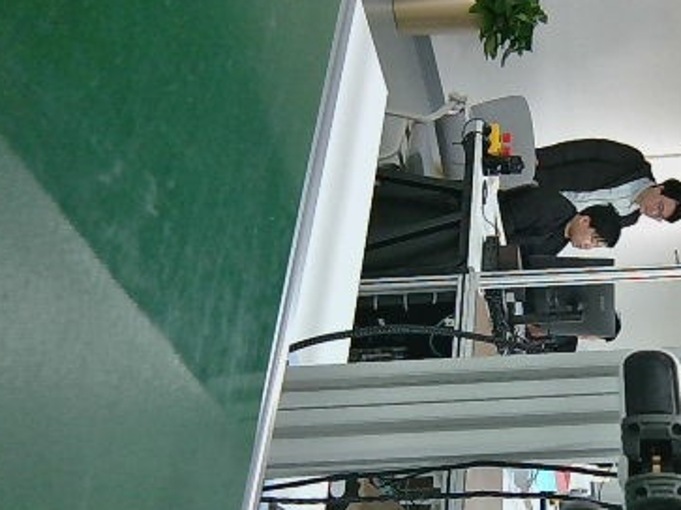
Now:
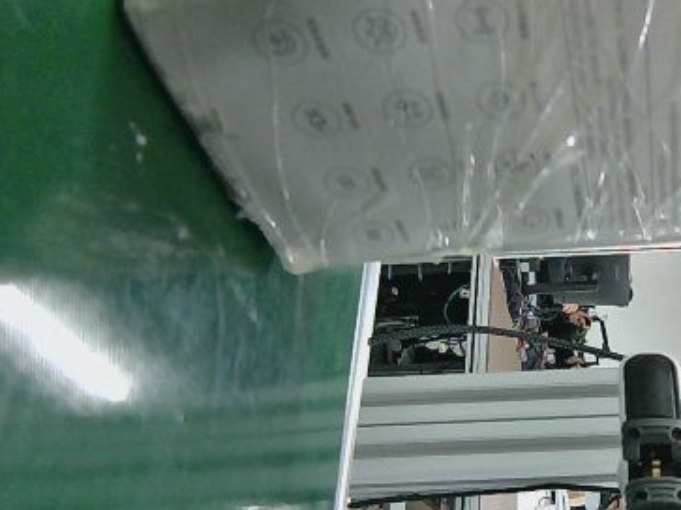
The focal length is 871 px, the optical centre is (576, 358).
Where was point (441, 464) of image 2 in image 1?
[413, 440]
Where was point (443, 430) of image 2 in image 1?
[415, 409]
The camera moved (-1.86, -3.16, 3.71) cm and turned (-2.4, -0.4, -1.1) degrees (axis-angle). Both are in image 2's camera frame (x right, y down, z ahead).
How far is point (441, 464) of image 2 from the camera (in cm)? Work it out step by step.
Same point in image 1: (413, 440)
Lens distortion: small
Without the rotation = (413, 440) rotated by (2.4, 0.4, 1.1) degrees = (419, 400)
Shift in y = 400 - 464 = -64 px
Pixels from centre = 400 - 358 = 42 px
Depth = (focal length * move down - pixels from centre * move ahead) / shift = (871 * (-3.16) - 42 * 3.71) / (-64) = (-2752.36 - 155.82) / (-64) = -2908.18 / (-64) = 45.4 cm
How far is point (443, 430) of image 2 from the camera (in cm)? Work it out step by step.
Same point in image 1: (415, 409)
Lens distortion: small
Without the rotation = (415, 409) rotated by (2.4, 0.4, 1.1) degrees = (421, 369)
Shift in y = 369 - 430 = -61 px
Pixels from centre = 369 - 358 = 11 px
Depth = (focal length * move down - pixels from centre * move ahead) / shift = (871 * (-3.16) - 11 * 3.71) / (-61) = (-2752.36 - 40.81) / (-61) = -2793.17 / (-61) = 45.8 cm
